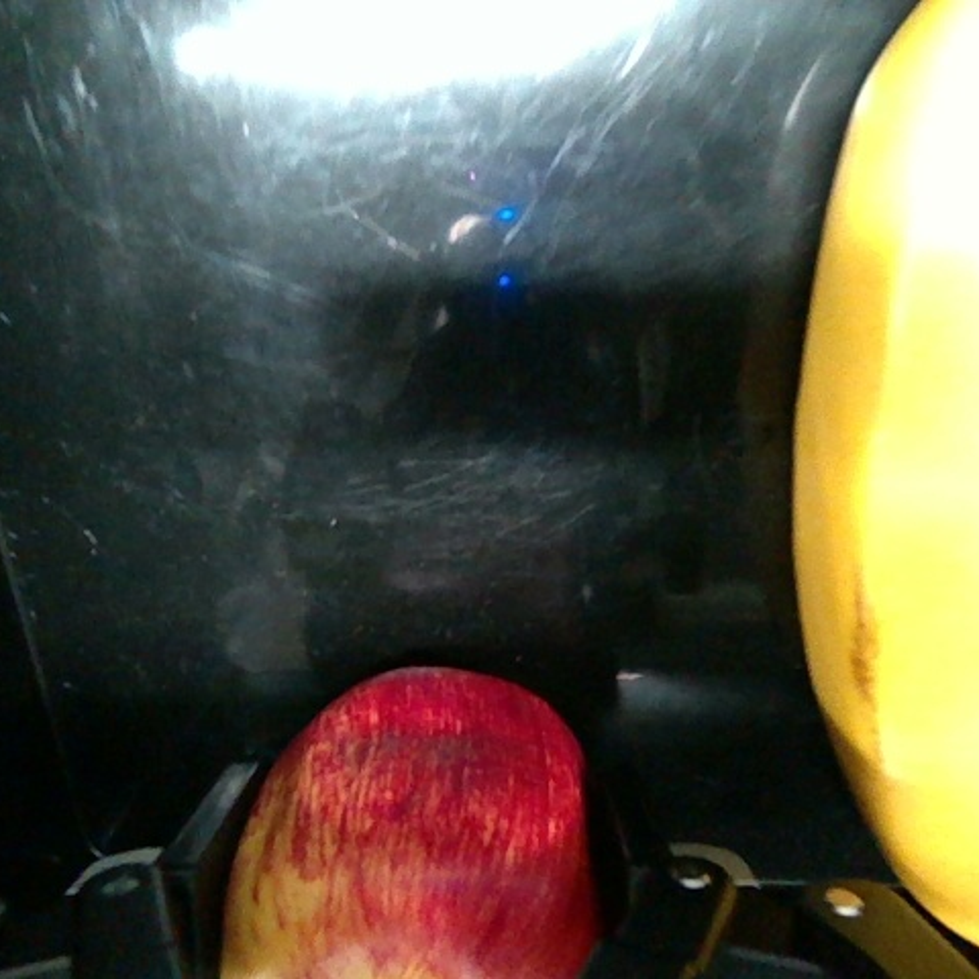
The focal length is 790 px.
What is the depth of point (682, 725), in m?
0.17
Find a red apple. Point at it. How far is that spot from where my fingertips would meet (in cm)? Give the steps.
Where the fingertips would meet: pixel (432, 797), depth ≈ 16.4 cm
Red apple: pixel (415, 847), depth ≈ 12.2 cm
Forward = object depth - fingertip depth = 12.2 - 16.4 = -4.2 cm
Right of the fingertips ≈ 0.0 cm
Down from the fingertips ≈ -0.8 cm
Distance = sqrt(forward^2 + right^2 + down^2) = sqrt((-4.2)^2 + 0.0^2 + (-0.8)^2) = 4.3 cm
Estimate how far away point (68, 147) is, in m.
0.13
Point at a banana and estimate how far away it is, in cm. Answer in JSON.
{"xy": [971, 296], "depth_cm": 10.3}
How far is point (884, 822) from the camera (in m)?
0.14
